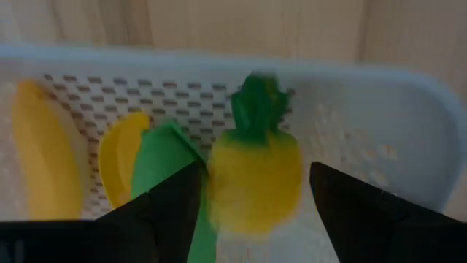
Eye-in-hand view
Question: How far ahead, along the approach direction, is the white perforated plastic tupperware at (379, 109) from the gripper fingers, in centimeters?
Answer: 4.5 centimeters.

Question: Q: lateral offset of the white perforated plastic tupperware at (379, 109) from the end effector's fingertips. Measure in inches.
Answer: Right 3.1 inches.

